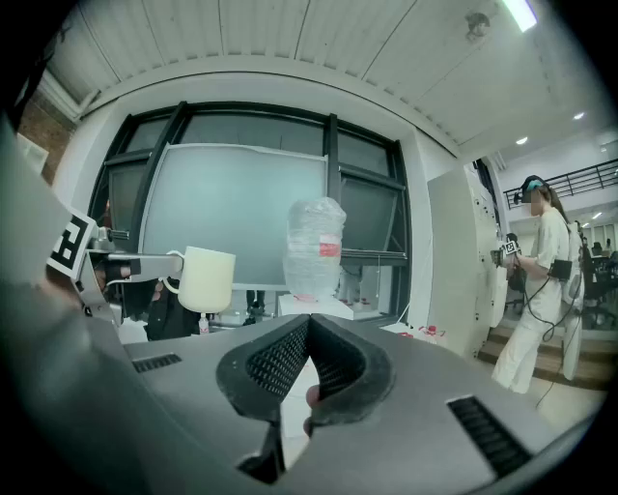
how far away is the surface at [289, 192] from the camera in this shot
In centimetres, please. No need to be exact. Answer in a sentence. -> Looking through the camera, the surface at [289, 192] is about 123 centimetres away.
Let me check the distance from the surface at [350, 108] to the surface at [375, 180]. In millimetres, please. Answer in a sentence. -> In the real scene, the surface at [350, 108] and the surface at [375, 180] are separated by 869 millimetres, point to point.
